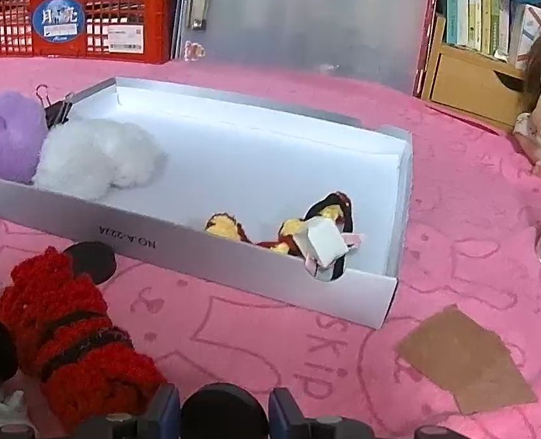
What's the range from the camera to the spot at pixel (193, 260)? Answer in a sentence. -> I'd say 25.6 cm.
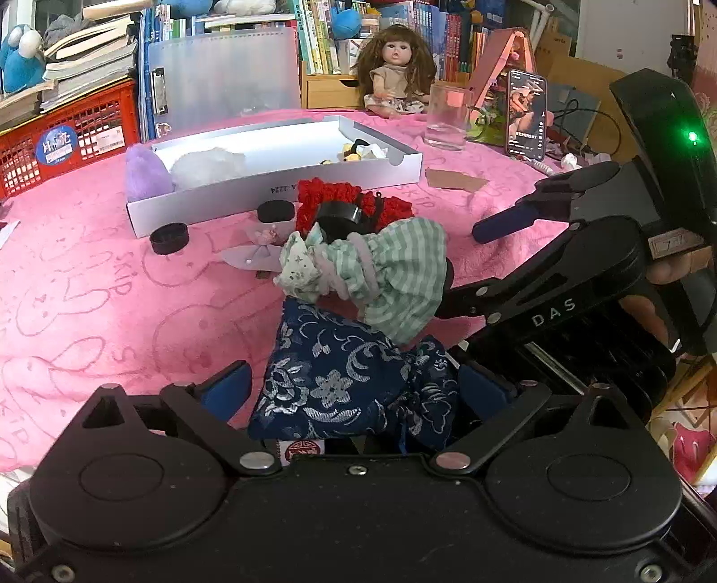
What's the range from the camera to the spot at pixel (360, 287)? Answer in a sentence. -> I'd say 17.4 cm.
